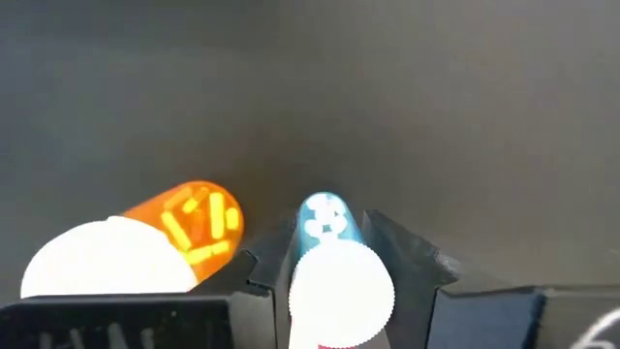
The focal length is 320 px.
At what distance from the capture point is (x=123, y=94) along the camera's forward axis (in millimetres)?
134

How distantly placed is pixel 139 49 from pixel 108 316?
12.5 centimetres

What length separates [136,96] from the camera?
0.13m

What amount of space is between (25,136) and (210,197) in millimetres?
91

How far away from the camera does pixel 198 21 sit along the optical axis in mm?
126

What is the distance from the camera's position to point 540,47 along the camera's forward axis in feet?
0.40

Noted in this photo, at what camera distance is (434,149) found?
0.13 meters

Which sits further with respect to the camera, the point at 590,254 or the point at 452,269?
the point at 590,254

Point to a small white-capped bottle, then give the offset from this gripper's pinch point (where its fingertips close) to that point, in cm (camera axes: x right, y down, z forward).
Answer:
(333, 267), offset (-0.5, 0.4, -3.3)

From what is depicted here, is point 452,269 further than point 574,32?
No

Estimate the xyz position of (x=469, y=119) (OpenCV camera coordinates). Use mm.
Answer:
(66, -23, 130)

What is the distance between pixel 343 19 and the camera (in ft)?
0.40

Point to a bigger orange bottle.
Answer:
[145,253]

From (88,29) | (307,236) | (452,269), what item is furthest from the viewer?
(88,29)

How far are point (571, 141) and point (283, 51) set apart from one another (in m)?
0.12

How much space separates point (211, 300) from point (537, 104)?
0.14 meters

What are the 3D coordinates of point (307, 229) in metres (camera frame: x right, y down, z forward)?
(-0.001, 0.019, 0.112)

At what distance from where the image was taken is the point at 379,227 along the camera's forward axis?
0.09 metres

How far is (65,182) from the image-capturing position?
0.14 metres
